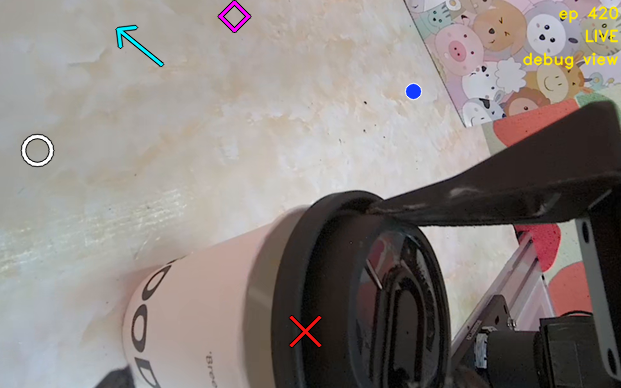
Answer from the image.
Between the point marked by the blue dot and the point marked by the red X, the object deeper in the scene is the point marked by the blue dot.
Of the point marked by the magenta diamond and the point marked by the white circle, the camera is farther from the point marked by the magenta diamond.
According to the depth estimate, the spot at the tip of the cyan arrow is 245 mm from the camera.
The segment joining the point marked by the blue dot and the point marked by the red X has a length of 444 mm.
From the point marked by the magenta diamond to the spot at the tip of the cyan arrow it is 100 mm.
